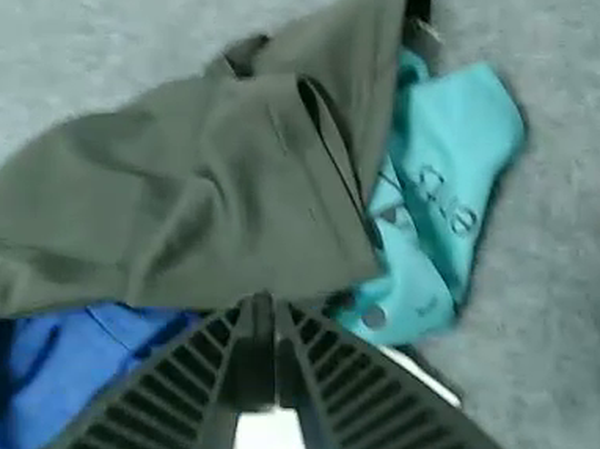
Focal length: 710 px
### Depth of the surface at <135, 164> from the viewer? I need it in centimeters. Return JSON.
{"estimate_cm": 35.2}

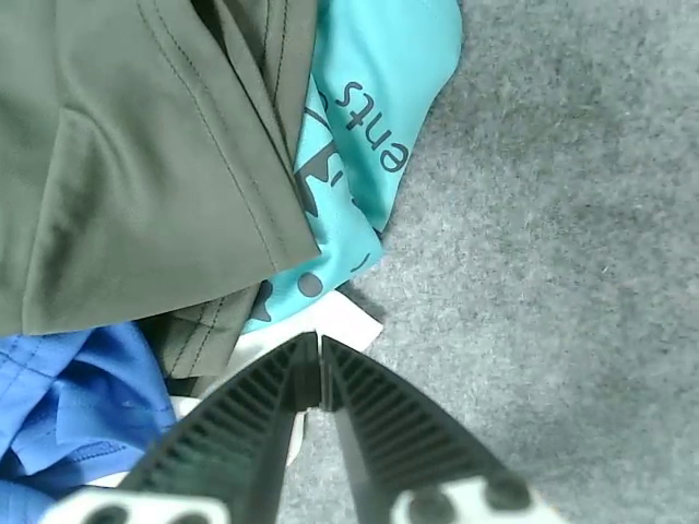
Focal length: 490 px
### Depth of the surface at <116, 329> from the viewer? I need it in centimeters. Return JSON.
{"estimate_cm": 18.2}

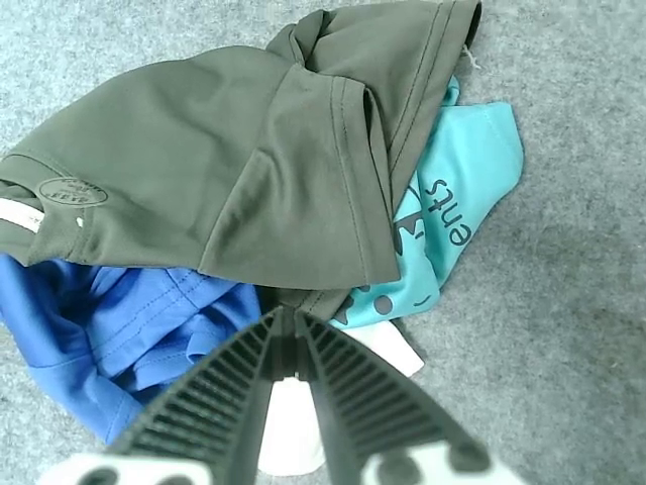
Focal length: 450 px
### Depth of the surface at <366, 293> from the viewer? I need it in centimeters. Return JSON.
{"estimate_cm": 24.8}

